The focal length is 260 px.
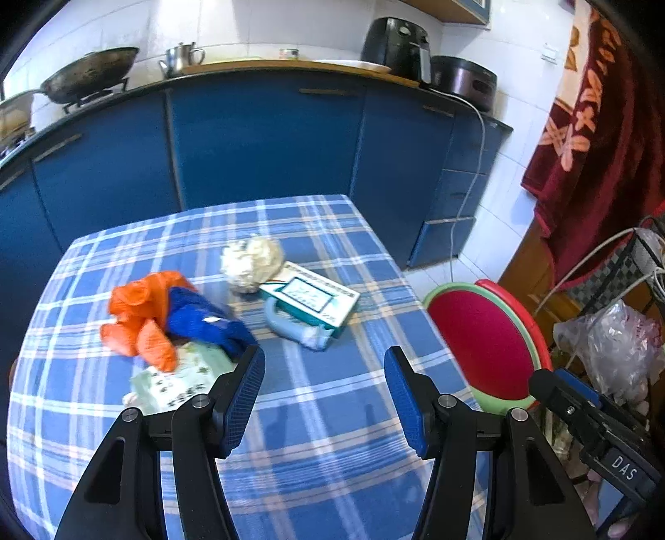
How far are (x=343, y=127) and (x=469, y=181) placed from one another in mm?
674

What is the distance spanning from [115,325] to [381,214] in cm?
81.2

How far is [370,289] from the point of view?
0.286m

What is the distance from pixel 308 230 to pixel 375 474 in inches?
12.09

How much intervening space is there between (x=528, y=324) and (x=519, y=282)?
0.680 meters

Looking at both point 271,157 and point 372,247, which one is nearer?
point 372,247

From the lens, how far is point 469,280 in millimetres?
1167

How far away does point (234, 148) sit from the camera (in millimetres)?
488

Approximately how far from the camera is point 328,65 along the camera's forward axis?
1.359 ft

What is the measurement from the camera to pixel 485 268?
1152 millimetres

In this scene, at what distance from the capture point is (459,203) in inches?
38.81

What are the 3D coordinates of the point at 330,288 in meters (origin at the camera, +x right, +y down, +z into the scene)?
(0.003, 0.004, 0.257)

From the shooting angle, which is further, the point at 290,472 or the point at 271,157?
the point at 271,157

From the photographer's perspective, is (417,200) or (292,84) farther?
(417,200)

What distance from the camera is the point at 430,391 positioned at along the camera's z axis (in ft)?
0.268

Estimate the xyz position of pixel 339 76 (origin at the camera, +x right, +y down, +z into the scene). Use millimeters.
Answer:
(29, -483, 454)

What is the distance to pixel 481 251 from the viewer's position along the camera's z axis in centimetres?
114.2

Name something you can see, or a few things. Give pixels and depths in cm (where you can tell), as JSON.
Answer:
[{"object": "dark rice cooker", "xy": [466, 81]}, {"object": "steel kettle", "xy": [181, 58]}, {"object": "black air fryer", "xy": [397, 46]}, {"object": "blackened wok", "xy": [89, 77]}, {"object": "blue plaid cloth", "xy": [324, 416], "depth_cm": 18.5}]
